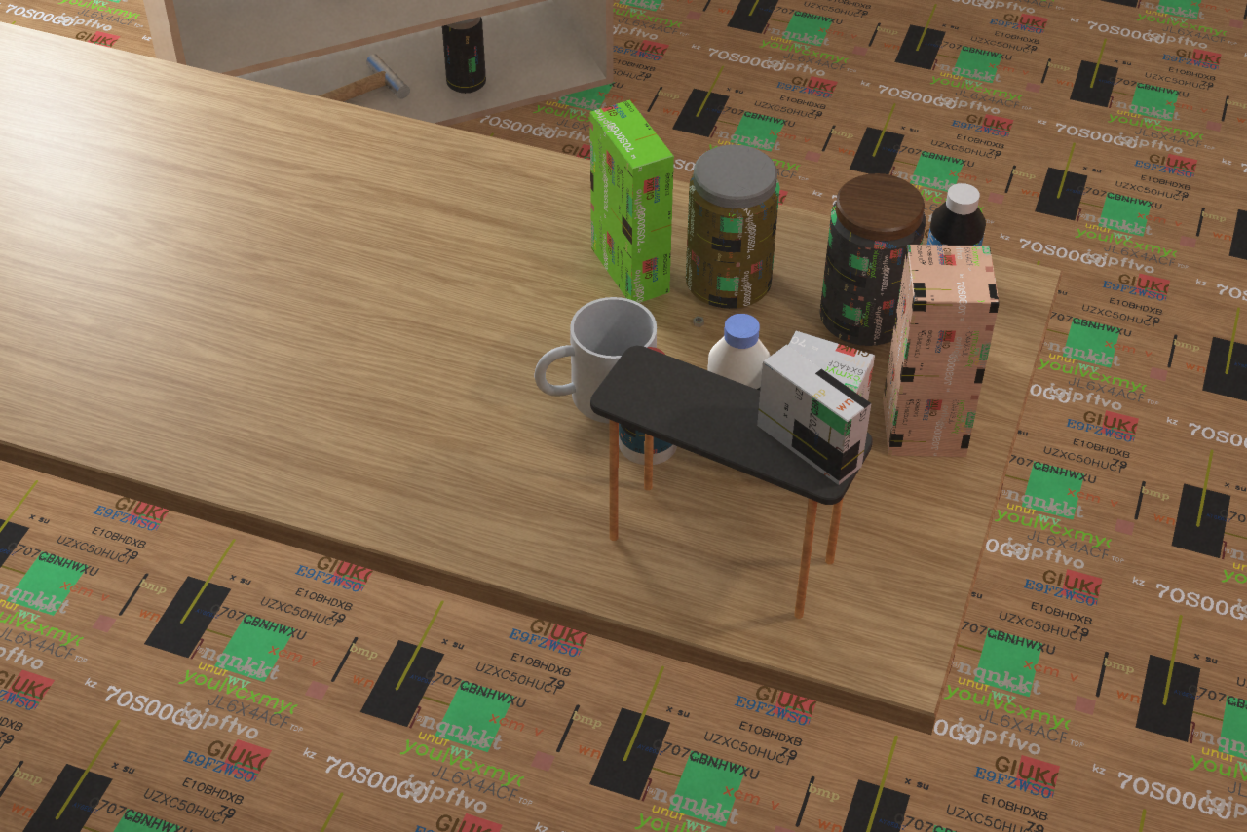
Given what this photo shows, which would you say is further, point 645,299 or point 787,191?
point 787,191

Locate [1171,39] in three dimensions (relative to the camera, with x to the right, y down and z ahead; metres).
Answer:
(1.009, -0.693, 3.398)

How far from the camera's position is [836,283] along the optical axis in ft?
5.641

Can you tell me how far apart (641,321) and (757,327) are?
14.0 centimetres

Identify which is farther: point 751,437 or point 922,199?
point 922,199

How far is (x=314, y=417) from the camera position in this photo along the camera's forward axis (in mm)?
1698

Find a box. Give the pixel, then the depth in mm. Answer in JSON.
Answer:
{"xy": [939, 349], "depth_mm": 1566}

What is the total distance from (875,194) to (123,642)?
4.278 ft

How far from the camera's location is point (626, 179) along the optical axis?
66.70 inches

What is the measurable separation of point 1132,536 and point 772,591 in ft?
3.938

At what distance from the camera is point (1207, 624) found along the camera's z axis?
2.506 m

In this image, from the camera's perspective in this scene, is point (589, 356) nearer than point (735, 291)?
Yes

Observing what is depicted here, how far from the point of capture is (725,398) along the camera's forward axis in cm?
148.7

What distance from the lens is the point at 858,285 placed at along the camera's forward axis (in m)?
1.702

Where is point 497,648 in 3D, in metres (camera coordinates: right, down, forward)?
(-0.169, 0.312, 2.475)

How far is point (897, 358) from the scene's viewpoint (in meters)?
1.618

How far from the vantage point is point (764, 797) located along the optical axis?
2323 mm

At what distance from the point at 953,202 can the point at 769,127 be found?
1.514 meters
